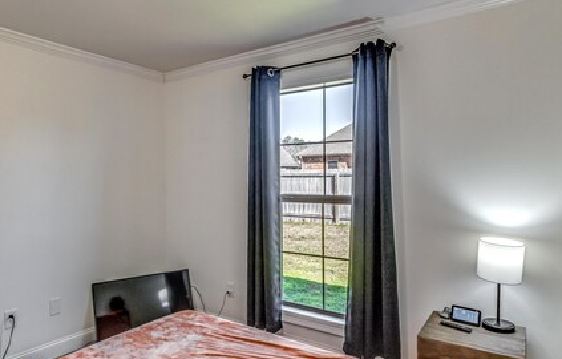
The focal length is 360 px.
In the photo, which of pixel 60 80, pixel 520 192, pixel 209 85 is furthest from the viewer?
pixel 209 85

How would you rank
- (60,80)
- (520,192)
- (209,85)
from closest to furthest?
(520,192), (60,80), (209,85)

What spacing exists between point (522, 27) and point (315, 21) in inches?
45.7

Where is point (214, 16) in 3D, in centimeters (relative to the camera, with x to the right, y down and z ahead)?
(-45, -106, 238)

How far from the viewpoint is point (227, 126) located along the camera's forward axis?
129 inches

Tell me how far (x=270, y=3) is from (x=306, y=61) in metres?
0.74

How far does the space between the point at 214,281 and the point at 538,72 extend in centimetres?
276

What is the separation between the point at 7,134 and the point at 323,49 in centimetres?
240

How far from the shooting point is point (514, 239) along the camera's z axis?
88.7 inches

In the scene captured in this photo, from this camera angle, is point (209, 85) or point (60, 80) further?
point (209, 85)

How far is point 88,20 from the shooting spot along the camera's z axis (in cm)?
229

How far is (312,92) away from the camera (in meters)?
3.01

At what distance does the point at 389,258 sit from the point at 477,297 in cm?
52

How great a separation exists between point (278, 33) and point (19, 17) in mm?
1747

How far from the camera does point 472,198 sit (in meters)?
2.37

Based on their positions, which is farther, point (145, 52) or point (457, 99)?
point (145, 52)

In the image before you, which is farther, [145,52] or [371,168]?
[145,52]

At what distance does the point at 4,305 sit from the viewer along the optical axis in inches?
90.8

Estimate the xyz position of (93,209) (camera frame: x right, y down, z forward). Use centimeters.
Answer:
(-163, 26, 294)

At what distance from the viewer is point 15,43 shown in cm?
243

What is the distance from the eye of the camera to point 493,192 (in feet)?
7.59

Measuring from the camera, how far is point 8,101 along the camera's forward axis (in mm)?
2385

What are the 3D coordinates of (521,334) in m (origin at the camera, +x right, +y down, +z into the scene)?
(1.26, 0.83, 2.09)
